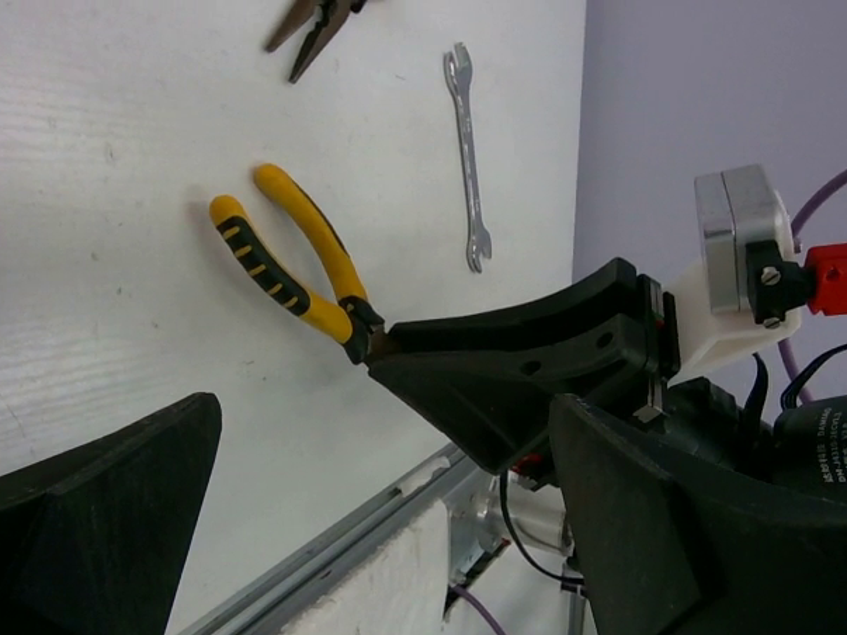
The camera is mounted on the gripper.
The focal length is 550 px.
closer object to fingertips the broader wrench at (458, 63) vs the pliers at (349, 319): The pliers
